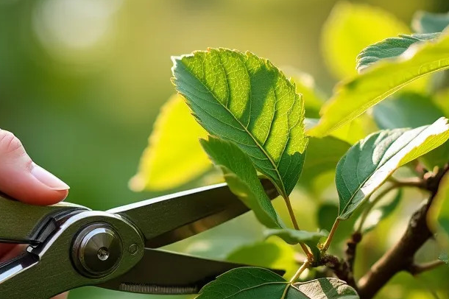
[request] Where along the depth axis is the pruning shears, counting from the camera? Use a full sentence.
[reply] The camera is separated from the pruning shears by 427 millimetres.
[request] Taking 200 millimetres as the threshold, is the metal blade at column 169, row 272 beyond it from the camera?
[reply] yes
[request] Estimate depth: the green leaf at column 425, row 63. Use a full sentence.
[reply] Relative to the camera, the green leaf at column 425, row 63 sits at a depth of 327 millimetres.
